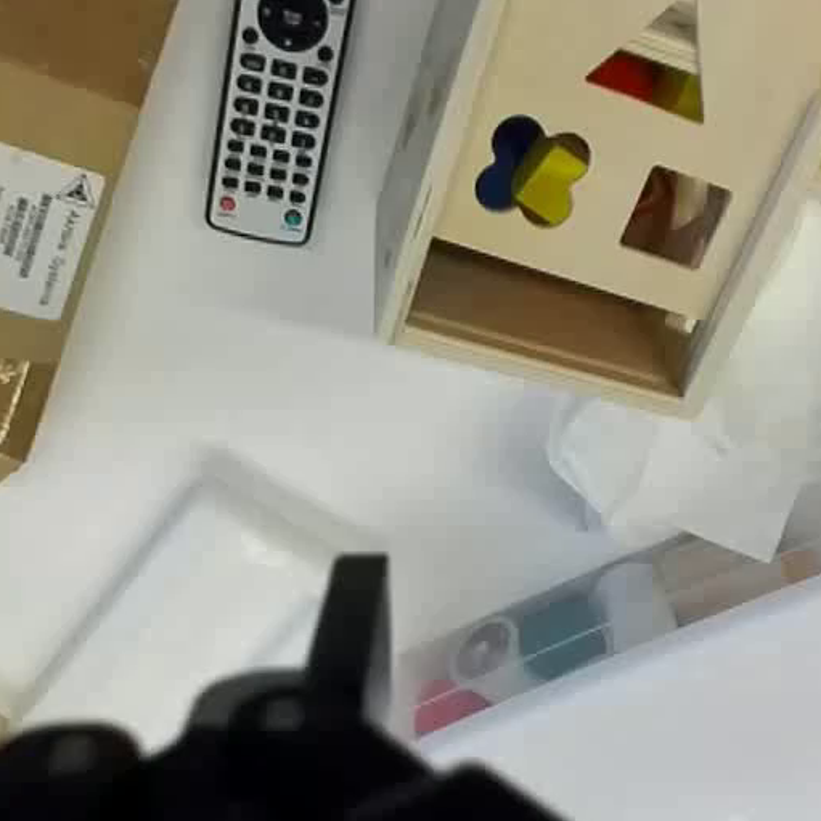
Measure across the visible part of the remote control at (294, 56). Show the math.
Physical span: about 5.0 cm
Edge pixels: (229, 44), (341, 65)
Span in the image = sqrt((341 - 229)^2 + (65 - 44)^2) = 114 px
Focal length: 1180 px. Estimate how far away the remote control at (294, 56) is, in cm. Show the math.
Depth = focal length * physical span / span in the image = 1180 * 5.0 / 114 = 51.8 cm
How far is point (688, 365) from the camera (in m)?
0.500
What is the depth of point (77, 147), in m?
0.506
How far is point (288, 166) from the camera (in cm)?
55.4
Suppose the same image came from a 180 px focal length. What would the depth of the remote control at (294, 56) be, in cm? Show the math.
Depth = focal length * physical span / span in the image = 180 * 5.0 / 114 = 7.9 cm
